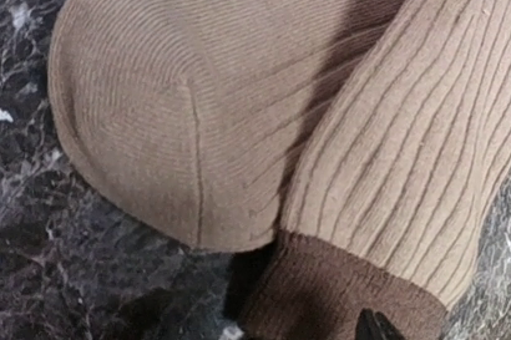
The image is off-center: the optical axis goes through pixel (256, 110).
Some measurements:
Estimate the position of the tan sock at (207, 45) with respect to the gripper's fingertips: three numbers x, y, z in cm, camera axes x right, y up, z backward.
(-1.4, 6.7, -0.9)
Along the camera's axes (x right, y up, z backward), how many cm is the dark brown cuff from the gripper's fingertips in x, in y, and in z? Make each value positive if it lies on that axis's positive side of the fingertips.
(1.1, 0.4, -1.0)
